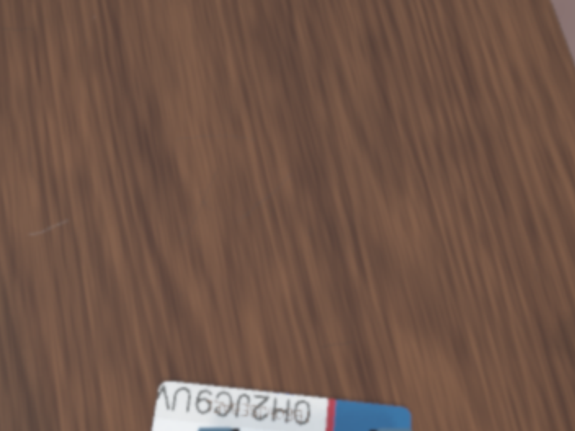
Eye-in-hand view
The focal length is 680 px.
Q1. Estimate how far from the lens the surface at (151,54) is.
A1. 0.263m, roughly.

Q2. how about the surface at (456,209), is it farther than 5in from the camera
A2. yes

